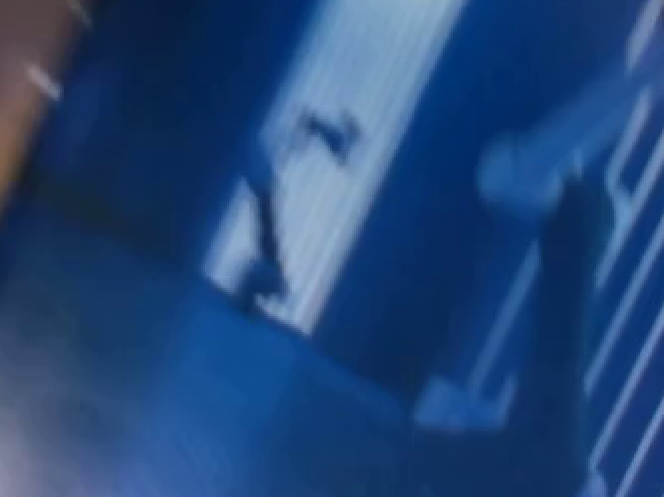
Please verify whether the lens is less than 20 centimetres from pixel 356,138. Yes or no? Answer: Yes.
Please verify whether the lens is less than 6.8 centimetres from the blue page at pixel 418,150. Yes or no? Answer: No.
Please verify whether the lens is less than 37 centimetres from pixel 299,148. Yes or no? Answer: Yes.
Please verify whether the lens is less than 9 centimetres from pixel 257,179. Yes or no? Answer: No.
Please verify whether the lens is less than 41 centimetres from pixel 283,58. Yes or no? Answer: Yes.
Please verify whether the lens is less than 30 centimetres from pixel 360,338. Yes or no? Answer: Yes.
